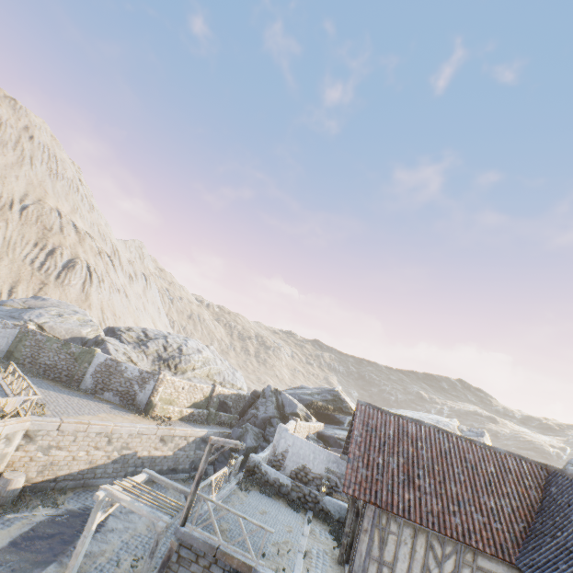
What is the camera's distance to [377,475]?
35.9ft

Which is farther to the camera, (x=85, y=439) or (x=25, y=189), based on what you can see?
(x=25, y=189)

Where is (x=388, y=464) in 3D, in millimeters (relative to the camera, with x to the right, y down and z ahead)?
(3939, 6867, 11376)

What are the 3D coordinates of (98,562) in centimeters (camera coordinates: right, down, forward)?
(-768, 1130, 1209)

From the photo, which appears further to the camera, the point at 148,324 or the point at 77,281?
the point at 148,324

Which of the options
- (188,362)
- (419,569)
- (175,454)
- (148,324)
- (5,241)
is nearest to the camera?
(419,569)

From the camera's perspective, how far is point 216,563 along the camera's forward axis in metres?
9.92

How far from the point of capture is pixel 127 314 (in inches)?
2472

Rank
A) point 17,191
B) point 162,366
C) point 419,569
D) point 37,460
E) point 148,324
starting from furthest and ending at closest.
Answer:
point 148,324, point 17,191, point 162,366, point 37,460, point 419,569

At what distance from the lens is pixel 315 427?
26772mm

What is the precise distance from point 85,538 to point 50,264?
5225 centimetres

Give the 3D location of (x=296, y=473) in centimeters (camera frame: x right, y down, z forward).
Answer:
(57, 1055, 1663)

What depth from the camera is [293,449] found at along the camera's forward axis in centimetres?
1714

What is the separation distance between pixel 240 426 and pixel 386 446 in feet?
57.1

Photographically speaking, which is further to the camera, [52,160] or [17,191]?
[52,160]

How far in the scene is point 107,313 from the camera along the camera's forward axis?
53940 millimetres

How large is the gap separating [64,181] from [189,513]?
90776mm

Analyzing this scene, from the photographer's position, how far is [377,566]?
31.6 ft

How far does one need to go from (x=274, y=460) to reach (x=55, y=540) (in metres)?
10.2

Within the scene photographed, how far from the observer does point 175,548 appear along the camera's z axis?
33.0ft

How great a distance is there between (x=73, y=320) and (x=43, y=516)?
1975cm

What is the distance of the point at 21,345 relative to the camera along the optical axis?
24.1 m

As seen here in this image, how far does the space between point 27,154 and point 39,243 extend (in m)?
29.9
